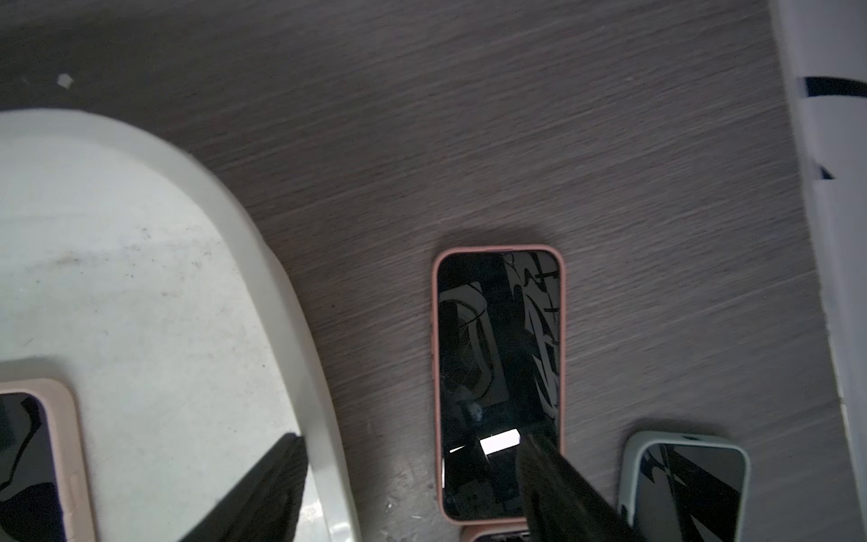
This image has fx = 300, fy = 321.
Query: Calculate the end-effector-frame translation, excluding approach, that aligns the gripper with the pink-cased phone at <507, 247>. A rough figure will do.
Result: Right: 4cm and up: 2cm.
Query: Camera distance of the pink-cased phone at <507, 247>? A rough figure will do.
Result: 17cm.
